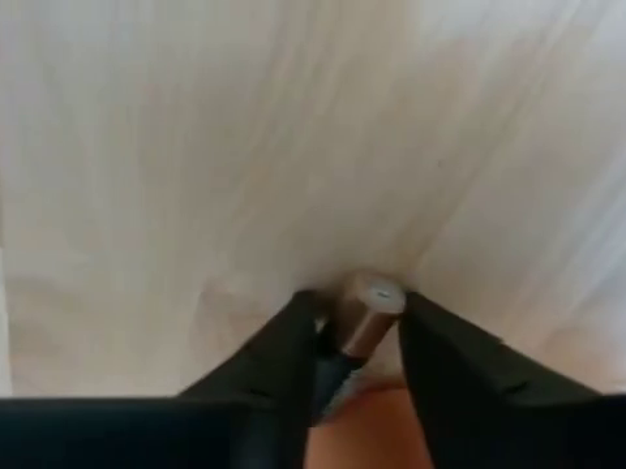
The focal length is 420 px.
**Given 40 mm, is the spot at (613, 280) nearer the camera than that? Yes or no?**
No.

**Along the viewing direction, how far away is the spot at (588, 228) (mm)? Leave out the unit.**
89

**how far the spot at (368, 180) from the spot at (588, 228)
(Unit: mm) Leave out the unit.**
49

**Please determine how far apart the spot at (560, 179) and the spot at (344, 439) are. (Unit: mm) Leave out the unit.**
76

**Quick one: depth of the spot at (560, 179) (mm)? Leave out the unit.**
83

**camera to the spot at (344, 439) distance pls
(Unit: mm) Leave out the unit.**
102

